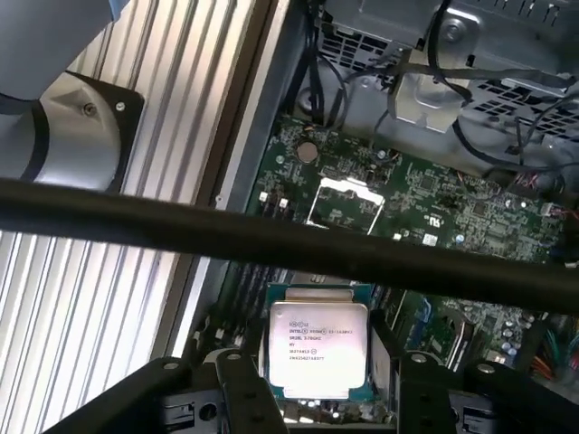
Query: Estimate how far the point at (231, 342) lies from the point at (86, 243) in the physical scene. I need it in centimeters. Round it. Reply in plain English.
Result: The point at (86, 243) and the point at (231, 342) sit about 20 cm from each other.
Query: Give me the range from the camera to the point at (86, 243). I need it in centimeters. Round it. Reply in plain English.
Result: The camera is separated from the point at (86, 243) by 40 cm.
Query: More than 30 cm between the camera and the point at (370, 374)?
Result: no
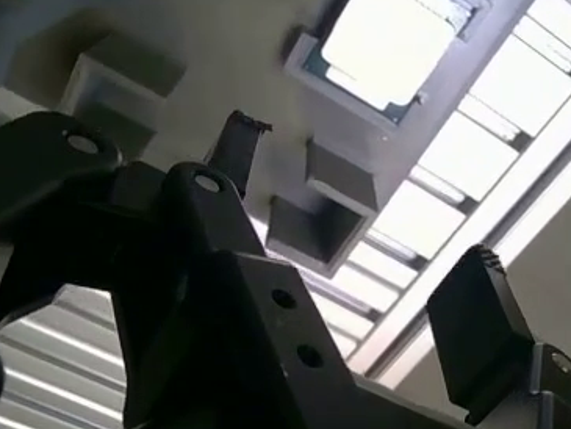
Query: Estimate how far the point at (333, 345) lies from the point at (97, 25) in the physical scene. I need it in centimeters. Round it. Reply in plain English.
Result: The point at (97, 25) and the point at (333, 345) sit about 21 cm from each other.
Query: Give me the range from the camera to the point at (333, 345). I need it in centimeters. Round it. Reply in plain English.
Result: The camera is separated from the point at (333, 345) by 8 cm.
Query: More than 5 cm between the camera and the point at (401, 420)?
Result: yes
